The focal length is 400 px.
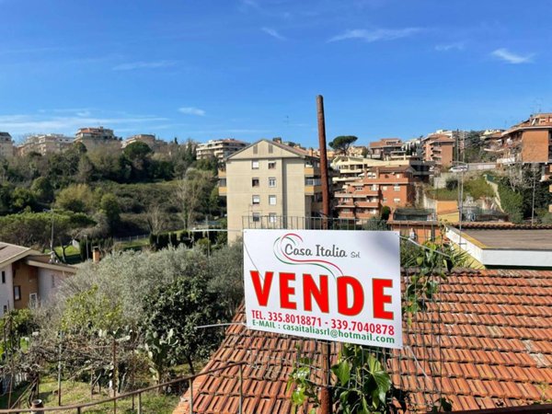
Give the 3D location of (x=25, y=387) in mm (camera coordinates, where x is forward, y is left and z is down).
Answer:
(10289, 6501, 4688)

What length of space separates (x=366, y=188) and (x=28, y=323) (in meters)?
34.8

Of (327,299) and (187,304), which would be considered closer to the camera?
(327,299)

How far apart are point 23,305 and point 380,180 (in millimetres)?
32956

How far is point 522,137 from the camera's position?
39812mm

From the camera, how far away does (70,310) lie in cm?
1020

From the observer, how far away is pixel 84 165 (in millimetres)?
49719

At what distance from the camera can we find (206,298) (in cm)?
1023

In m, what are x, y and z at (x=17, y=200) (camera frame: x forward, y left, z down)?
(37.59, 24.45, -0.65)

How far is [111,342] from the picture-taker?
8.45 m

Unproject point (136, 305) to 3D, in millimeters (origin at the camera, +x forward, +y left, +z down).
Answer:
(11508, 4043, 2868)

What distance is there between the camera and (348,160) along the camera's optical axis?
6094 cm

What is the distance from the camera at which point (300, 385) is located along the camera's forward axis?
2.67 metres

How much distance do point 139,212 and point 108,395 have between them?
42.5 meters

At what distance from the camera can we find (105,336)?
880 centimetres

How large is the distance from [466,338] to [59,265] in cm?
1999

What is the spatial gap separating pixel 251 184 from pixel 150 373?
77.1 feet

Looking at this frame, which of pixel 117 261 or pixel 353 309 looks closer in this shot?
pixel 353 309

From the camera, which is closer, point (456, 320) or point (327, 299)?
point (327, 299)

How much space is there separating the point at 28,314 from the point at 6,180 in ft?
123

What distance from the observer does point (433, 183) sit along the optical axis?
43.2 m

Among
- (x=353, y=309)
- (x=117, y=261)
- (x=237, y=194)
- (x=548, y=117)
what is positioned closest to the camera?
(x=353, y=309)

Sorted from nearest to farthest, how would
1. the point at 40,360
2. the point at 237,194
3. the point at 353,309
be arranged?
the point at 353,309
the point at 40,360
the point at 237,194
